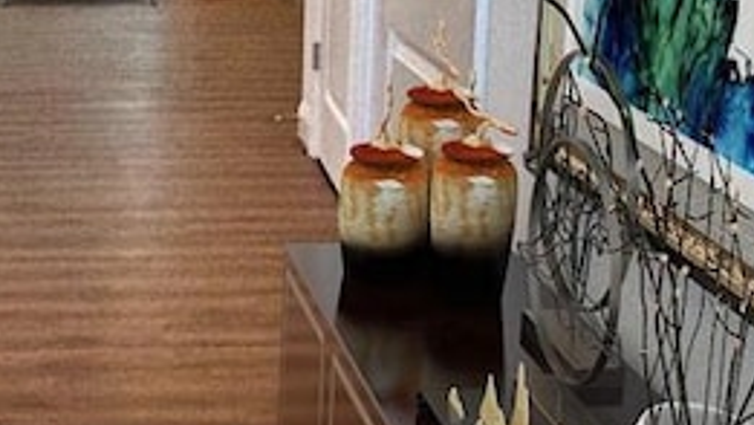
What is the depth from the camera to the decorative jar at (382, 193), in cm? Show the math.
Edge pixels: (381, 142), (381, 260)
Actual span parallel to the image plane ≈ 14.7 cm
Span in pixels = 260 - 142 = 118 px
Focal length ≈ 1640 px
Distance from the camera = focal length * actual span / span in pixels = 1640 * 14.7 / 118 = 204.3 cm
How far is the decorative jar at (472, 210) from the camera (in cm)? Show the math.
Edge pixels: (474, 138), (475, 267)
Actual span parallel to the image plane ≈ 15.7 cm
Span in pixels = sqrt((475 - 474)^2 + (267 - 138)^2) = 129 px
Distance from the camera = focal length * actual span / span in pixels = 1640 * 15.7 / 129 = 199.6 cm
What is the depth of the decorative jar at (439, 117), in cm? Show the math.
Edge pixels: (396, 121), (483, 121)
Actual span parallel to the image plane ≈ 11.5 cm
Span in pixels = 483 - 396 = 87 px
Distance from the camera = focal length * actual span / span in pixels = 1640 * 11.5 / 87 = 216.8 cm
